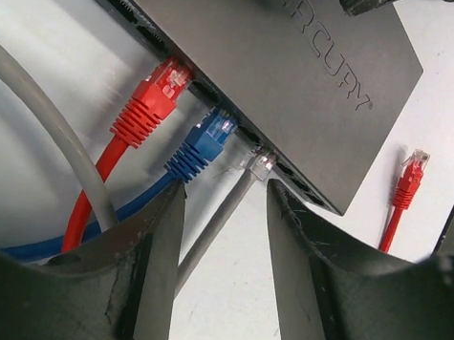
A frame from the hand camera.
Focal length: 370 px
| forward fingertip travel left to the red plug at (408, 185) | 6.3 centimeters |
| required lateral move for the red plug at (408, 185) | right |
